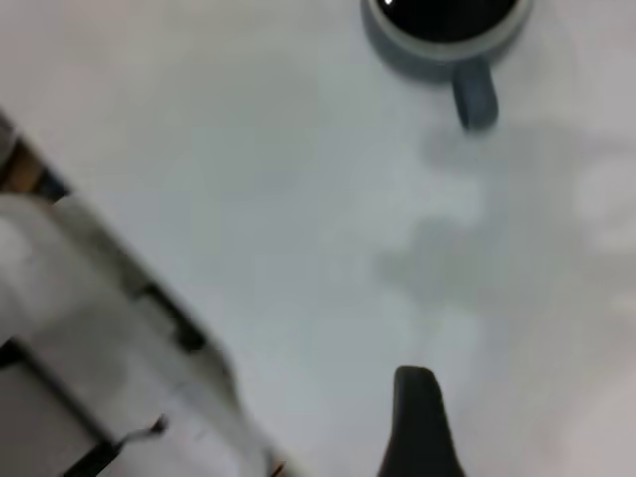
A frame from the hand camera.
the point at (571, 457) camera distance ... 424 millimeters
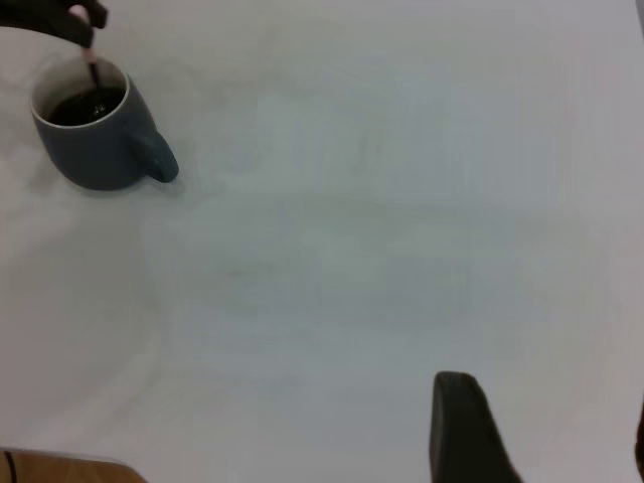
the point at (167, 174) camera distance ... 566 millimeters
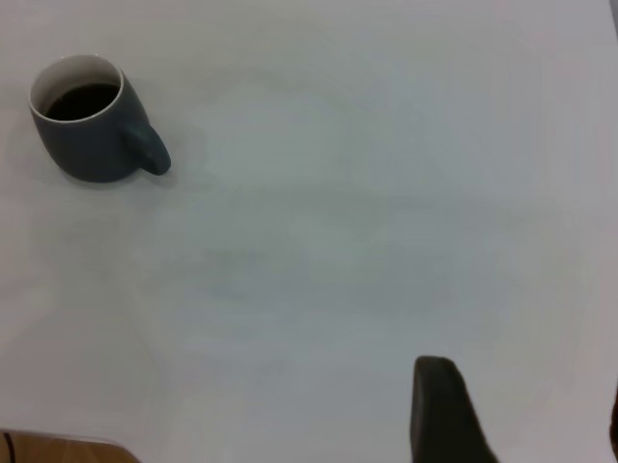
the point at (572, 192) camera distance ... 588 millimeters
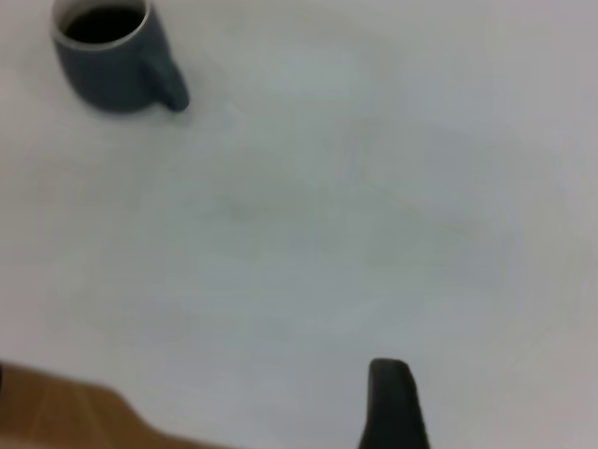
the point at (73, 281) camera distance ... 514 millimeters
